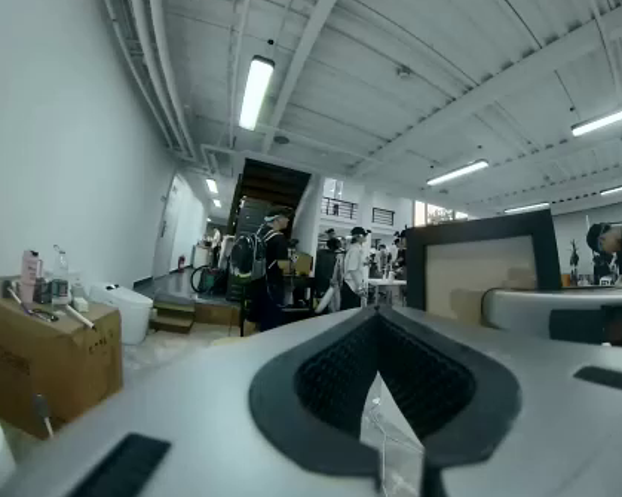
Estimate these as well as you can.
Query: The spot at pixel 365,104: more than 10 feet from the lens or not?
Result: no
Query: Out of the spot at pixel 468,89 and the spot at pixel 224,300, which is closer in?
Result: the spot at pixel 468,89
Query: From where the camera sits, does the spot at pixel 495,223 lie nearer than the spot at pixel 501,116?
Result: yes
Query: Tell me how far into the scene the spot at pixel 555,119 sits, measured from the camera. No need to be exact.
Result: Around 4 feet.
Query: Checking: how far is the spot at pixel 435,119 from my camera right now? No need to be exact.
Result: Maybe 6 feet.
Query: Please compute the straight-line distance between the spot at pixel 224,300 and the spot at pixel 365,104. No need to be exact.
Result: Somewhere around 11 feet.
